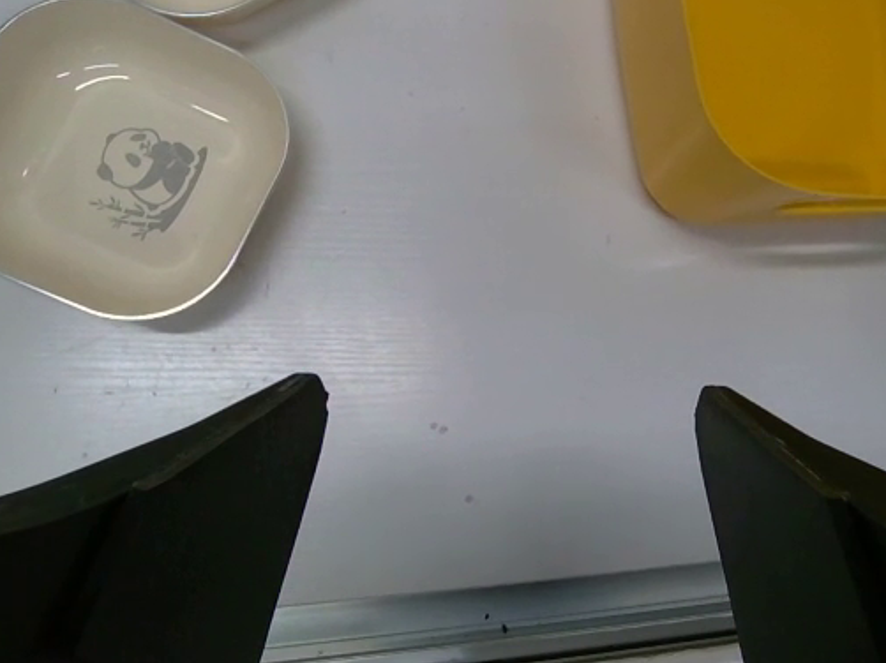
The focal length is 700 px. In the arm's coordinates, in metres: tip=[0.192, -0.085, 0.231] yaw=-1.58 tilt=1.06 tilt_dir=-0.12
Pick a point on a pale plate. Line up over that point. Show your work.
Pale plate: at (129, 138)
Spot straight below the gripper: (436, 416)
Error right in the image: about -0.165 m
Error up in the image: about 0.141 m
Image right, in the arm's axes = (cos(yaw), sin(yaw)) = (cos(-1.58), sin(-1.58)) = (-0.009, -1.000)
Image up, in the arm's axes = (-sin(yaw), cos(yaw)) = (1.000, -0.009)
Move = error right * image right + error up * image up = -0.165 * (-0.009, -1.000) + 0.141 * (1.000, -0.009) = (0.142, 0.164) m
Goal = tip + move = (0.192, -0.085) + (0.142, 0.164) = (0.334, 0.079) m
Length of the move = sqrt(0.142^2 + 0.164^2) = 0.217 m
Lined up to begin with (within 0.02 m)? 0.217 >= 0.02, so no
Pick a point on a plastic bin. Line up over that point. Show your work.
Plastic bin: at (849, 50)
Spot straight below the gripper: (436, 416)
Error right in the image: about 0.254 m
Error up in the image: about 0.237 m
Image right, in the arm's axes = (cos(yaw), sin(yaw)) = (cos(-1.58), sin(-1.58)) = (-0.009, -1.000)
Image up, in the arm's axes = (-sin(yaw), cos(yaw)) = (1.000, -0.009)
Move = error right * image right + error up * image up = 0.254 * (-0.009, -1.000) + 0.237 * (1.000, -0.009) = (0.235, -0.256) m
Goal = tip + move = (0.192, -0.085) + (0.235, -0.256) = (0.427, -0.341) m
Length of the move = sqrt(0.235^2 + (-0.256)^2) = 0.348 m
Lined up to begin with (within 0.02 m)? 0.348 >= 0.02, so no
